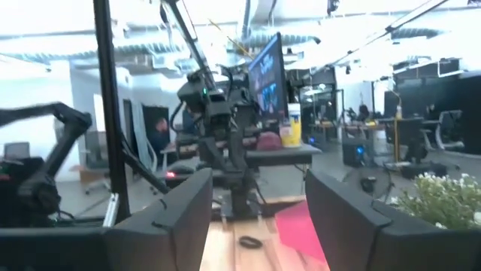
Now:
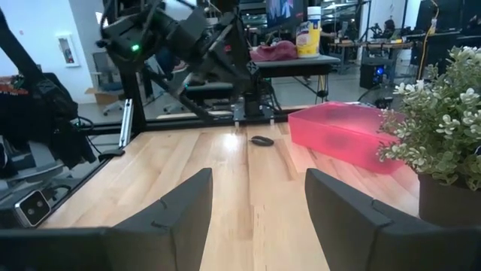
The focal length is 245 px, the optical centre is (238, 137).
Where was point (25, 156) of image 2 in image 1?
out of view
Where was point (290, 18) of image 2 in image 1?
[273, 113]
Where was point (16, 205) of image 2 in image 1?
out of view
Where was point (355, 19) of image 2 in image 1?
[332, 103]
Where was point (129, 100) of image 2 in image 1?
[115, 195]
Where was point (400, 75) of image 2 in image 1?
[379, 154]
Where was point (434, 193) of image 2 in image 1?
out of view
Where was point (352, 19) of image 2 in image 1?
[329, 103]
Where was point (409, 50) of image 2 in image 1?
[383, 131]
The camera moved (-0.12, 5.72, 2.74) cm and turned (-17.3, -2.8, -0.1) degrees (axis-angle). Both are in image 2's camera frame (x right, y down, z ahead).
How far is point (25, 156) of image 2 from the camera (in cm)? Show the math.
Match in image 1: out of view, so can't triangulate
Estimated depth ≈ 155.8 cm
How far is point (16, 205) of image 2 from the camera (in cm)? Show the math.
Match in image 1: out of view, so can't triangulate
Estimated depth ≈ 34.1 cm
